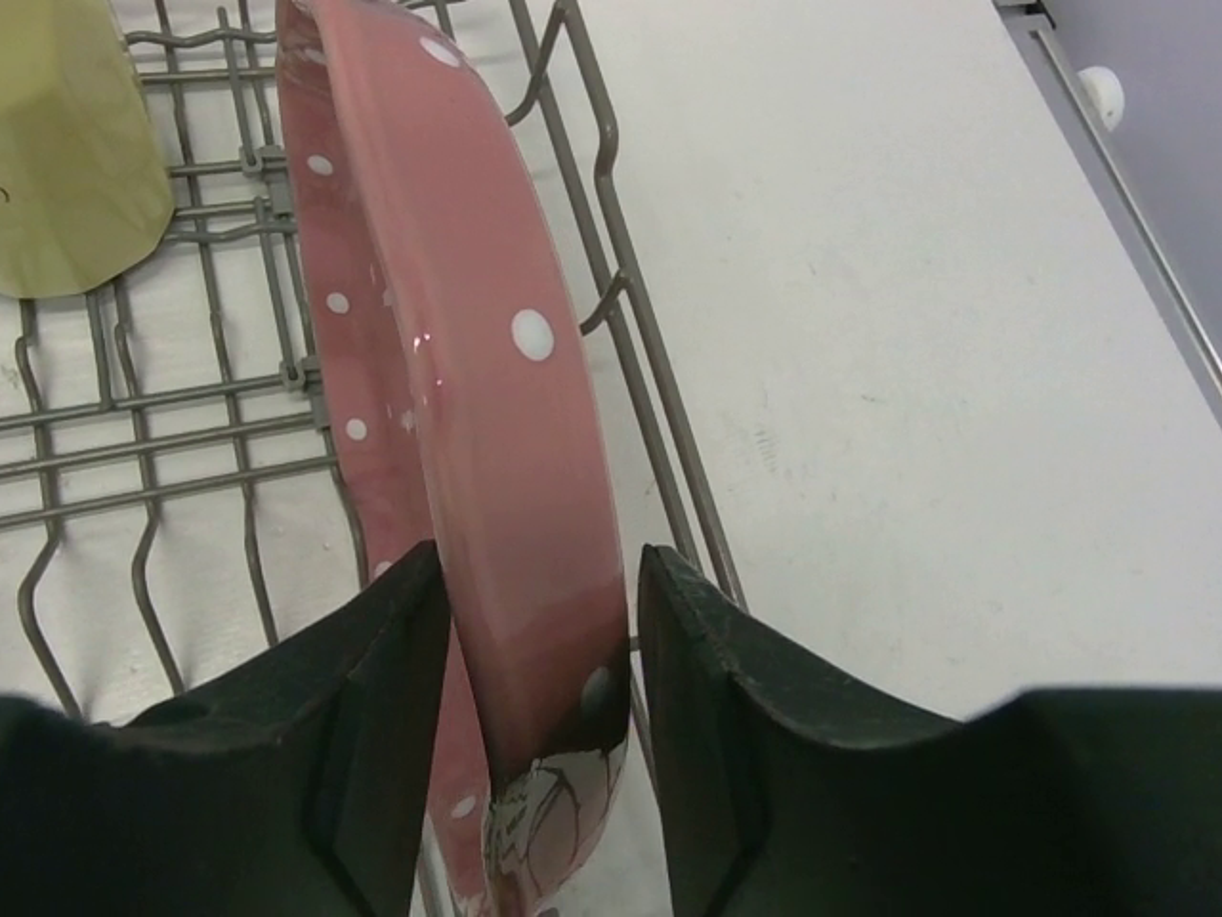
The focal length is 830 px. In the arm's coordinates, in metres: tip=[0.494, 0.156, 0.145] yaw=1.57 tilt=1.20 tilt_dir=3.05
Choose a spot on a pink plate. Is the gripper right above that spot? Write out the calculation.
Pink plate: pixel (443, 323)
Going straight down, the gripper lands at: (542, 558)
Error right in the picture ≈ -0.024 m
Error up in the picture ≈ 0.019 m
Picture right, in the arm's axes = (cos(yaw), sin(yaw)) = (cos(1.57), sin(1.57)) = (0.001, 1.000)
Picture up, in the arm's axes = (-sin(yaw), cos(yaw)) = (-1.000, 0.001)
Move = error right × picture right + error up × picture up = -0.024 × (0.001, 1.000) + 0.019 × (-1.000, 0.001) = (-0.019, -0.024) m
New position = tip + move = (0.494, 0.156) + (-0.019, -0.024) = (0.475, 0.132) m
Length of the move = √((-0.019)² + (-0.024)²) = 0.031 m
Lined up (within 0.02 m)? 0.031 ≥ 0.02, so no
